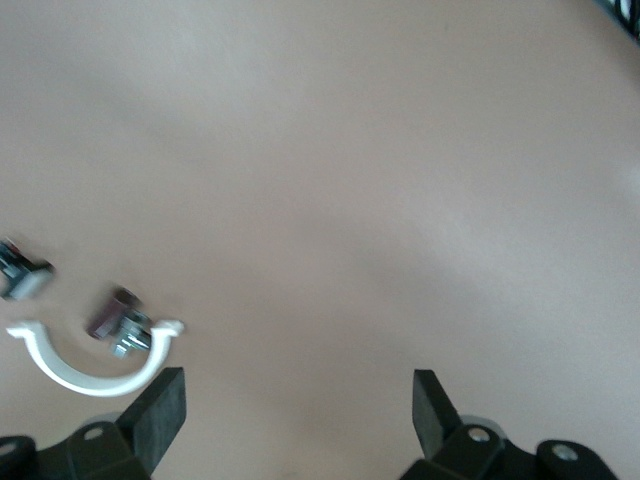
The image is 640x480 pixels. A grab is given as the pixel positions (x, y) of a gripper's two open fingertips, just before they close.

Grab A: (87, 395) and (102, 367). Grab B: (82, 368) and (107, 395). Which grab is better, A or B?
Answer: A

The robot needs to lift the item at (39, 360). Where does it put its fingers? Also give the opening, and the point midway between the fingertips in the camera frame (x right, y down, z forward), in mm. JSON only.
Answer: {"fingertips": [[92, 401], [110, 363]], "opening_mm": 63, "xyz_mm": [-285, 178, 494]}

